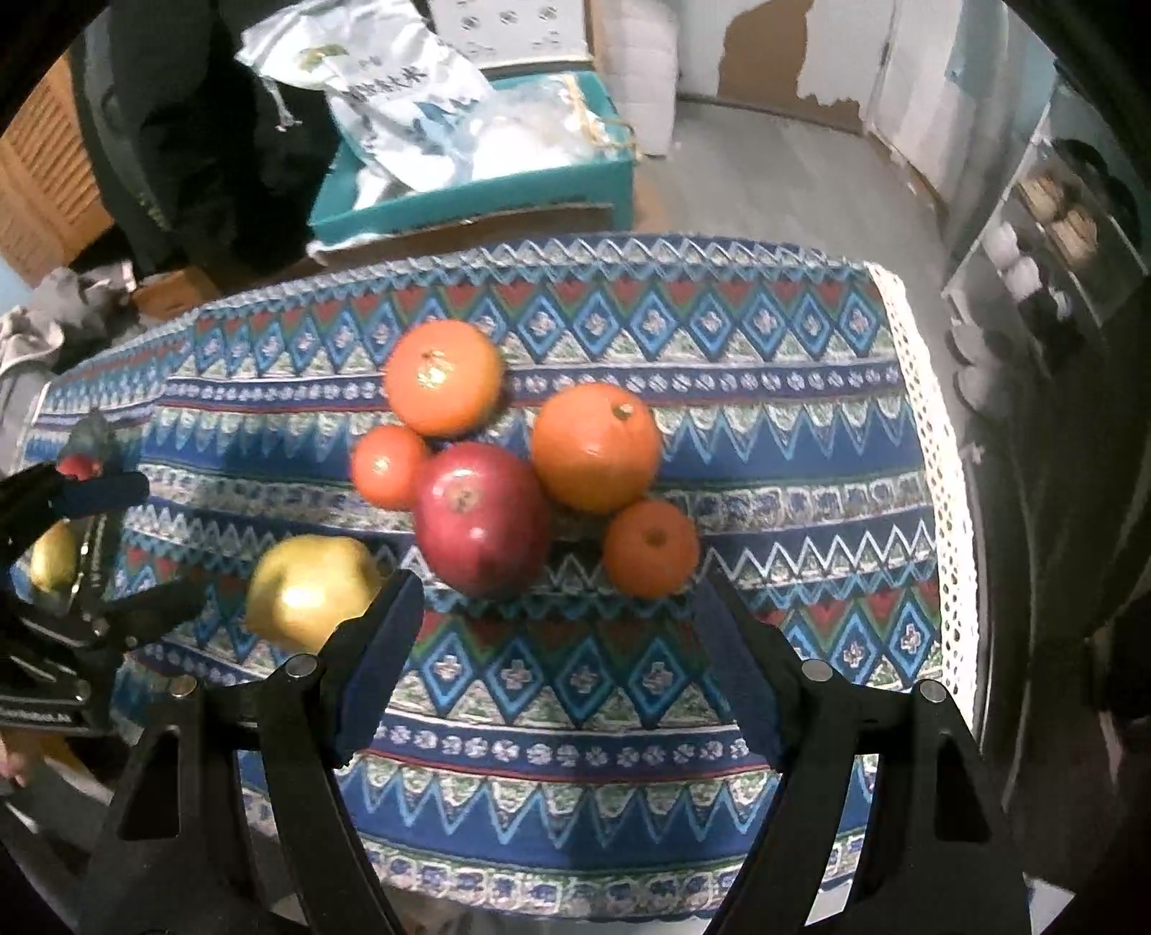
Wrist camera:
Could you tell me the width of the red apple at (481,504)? 0.061m
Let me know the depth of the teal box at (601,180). 0.375m
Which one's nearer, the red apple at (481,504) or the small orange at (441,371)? The red apple
